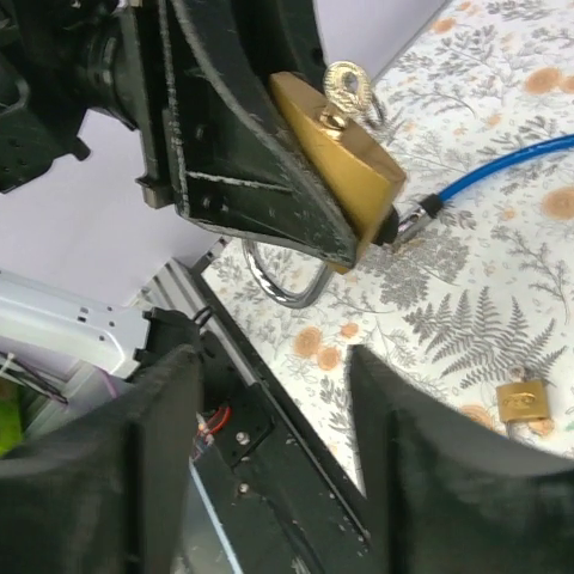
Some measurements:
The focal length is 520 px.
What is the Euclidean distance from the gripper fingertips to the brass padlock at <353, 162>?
7.4 centimeters
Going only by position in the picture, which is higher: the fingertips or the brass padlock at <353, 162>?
the brass padlock at <353, 162>
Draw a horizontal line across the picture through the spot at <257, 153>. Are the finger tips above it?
no
